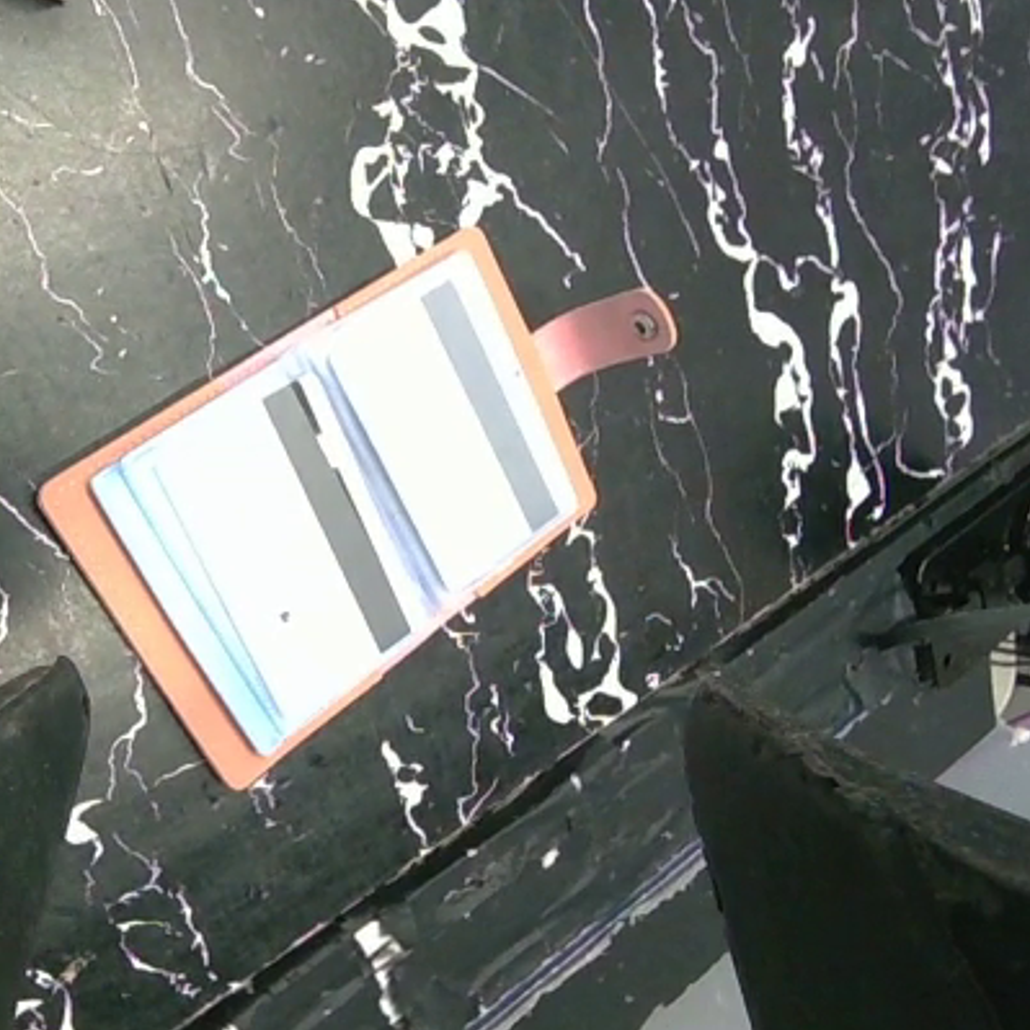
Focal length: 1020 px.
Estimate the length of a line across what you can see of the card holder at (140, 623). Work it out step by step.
Real span ~ 10.5 cm
Edges: (297, 325), (479, 598)
Span in pixels = sqrt((479 - 297)**2 + (598 - 325)**2) = 328 px
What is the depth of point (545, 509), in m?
0.34
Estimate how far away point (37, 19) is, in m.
0.25
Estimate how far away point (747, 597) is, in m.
0.41
